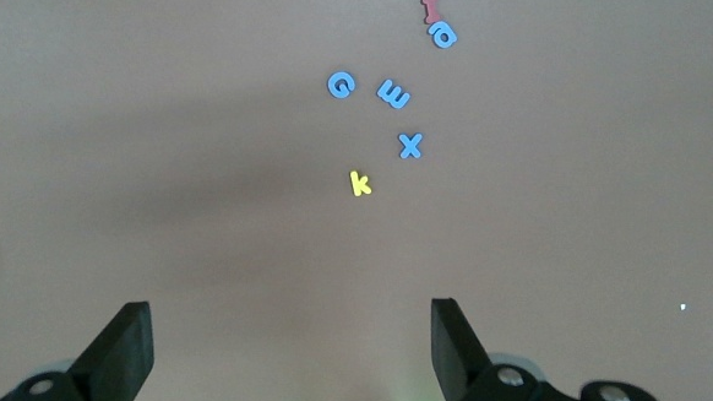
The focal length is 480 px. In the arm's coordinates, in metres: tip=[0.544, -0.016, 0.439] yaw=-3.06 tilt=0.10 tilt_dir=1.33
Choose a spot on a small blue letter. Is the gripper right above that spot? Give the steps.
Small blue letter: at (341, 84)
Where the gripper would land: (322, 108)
Gap right in the picture: about 0.024 m
Gap up in the picture: about 0.031 m
Picture right, in the arm's axes = (cos(yaw), sin(yaw)) = (cos(-3.06), sin(-3.06)) = (-0.997, -0.082)
Picture up, in the arm's axes = (-sin(yaw), cos(yaw)) = (0.082, -0.997)
Move = gap right * picture right + gap up * picture up = 0.024 * (-0.997, -0.082) + 0.031 * (0.082, -0.997) = (-0.021, -0.033) m
Goal = tip + move = (0.544, -0.016) + (-0.021, -0.033) = (0.523, -0.049) m
Distance to move = sqrt((-0.021)^2 + (-0.033)^2) = 0.039 m
Lined up (within 0.02 m)? 0.039 >= 0.02, so no
